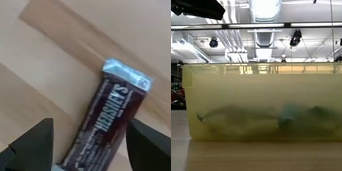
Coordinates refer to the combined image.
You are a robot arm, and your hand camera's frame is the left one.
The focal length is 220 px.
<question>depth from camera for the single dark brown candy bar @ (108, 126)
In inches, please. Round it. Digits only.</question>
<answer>6</answer>
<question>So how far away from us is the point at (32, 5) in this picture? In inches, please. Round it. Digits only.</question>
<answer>6</answer>
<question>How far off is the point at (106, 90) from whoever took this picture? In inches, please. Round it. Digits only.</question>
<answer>5</answer>
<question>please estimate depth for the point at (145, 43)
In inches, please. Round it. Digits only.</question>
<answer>6</answer>
